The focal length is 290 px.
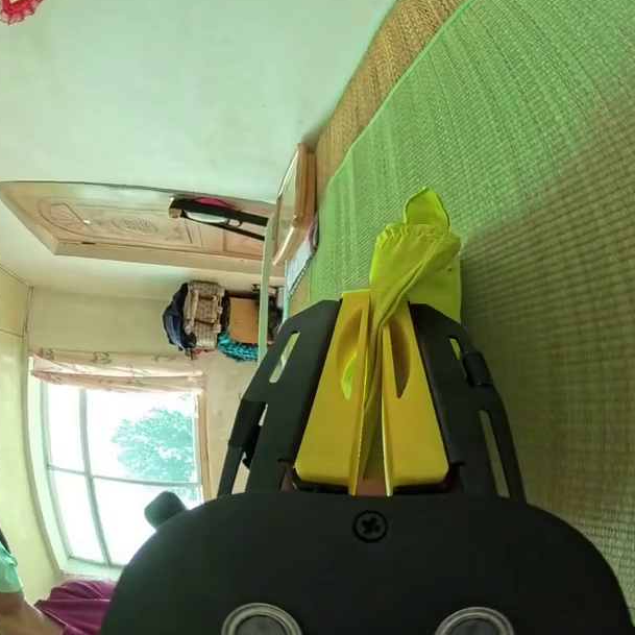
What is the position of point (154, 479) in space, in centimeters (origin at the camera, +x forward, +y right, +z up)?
(275.0, -187.2, -178.8)

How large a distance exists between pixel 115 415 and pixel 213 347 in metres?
1.518

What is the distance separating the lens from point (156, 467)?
277.3cm

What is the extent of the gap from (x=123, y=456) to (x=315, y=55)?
3.738 m

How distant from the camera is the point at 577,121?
144 mm

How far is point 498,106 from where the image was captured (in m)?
0.225

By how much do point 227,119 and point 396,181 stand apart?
0.731 metres

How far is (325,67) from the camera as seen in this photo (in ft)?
2.032

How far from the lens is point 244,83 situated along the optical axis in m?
0.678

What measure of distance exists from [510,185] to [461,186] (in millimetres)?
76

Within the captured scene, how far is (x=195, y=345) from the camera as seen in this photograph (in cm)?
233.4

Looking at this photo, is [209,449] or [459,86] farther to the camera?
[209,449]

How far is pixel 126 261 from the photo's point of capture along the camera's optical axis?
1.976 meters

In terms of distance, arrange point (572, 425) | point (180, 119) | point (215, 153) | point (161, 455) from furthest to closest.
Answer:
point (161, 455) → point (215, 153) → point (180, 119) → point (572, 425)

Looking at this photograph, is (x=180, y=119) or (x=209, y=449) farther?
(x=209, y=449)

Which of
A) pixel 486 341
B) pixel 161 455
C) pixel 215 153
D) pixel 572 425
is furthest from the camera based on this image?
pixel 161 455

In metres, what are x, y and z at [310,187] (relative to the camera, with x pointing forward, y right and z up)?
(0.875, -0.032, 0.413)

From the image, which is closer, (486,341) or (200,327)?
(486,341)

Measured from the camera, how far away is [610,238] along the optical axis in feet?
0.441

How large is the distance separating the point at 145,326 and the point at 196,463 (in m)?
1.543

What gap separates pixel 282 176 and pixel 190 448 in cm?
294.7

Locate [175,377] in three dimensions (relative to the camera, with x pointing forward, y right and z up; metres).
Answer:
(2.816, -1.468, -0.621)

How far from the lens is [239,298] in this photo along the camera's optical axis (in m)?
2.780
